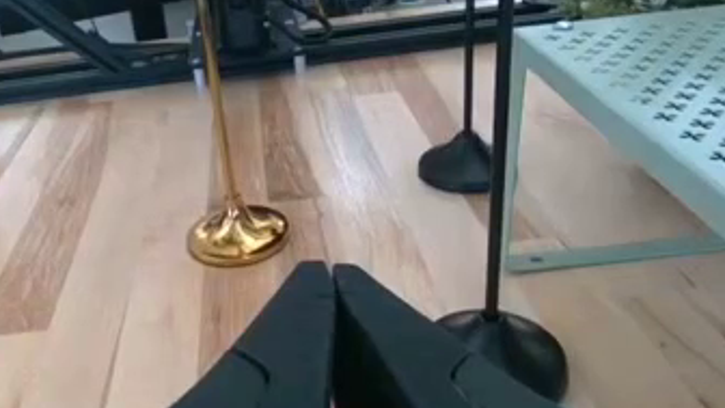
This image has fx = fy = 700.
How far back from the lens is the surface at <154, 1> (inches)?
About 40.0 inches.
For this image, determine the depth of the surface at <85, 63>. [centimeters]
The camera is 73.9 centimeters from the surface at <85, 63>.
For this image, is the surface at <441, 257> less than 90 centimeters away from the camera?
yes
